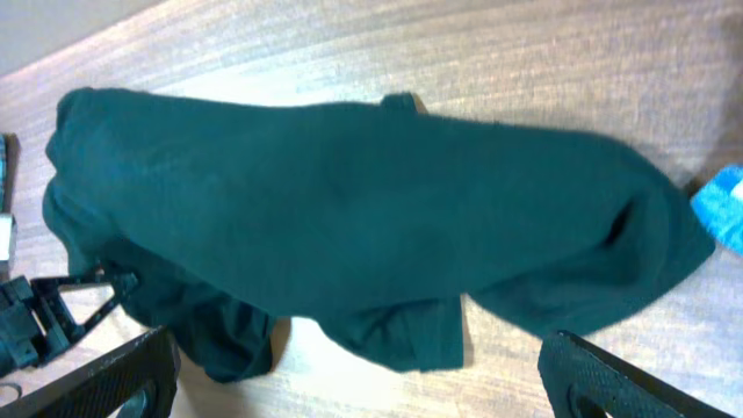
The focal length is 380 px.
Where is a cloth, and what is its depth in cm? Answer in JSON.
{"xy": [339, 213], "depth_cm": 26.4}
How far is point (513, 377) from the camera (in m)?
0.232
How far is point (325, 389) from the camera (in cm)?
29.2
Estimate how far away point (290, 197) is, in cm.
27.4
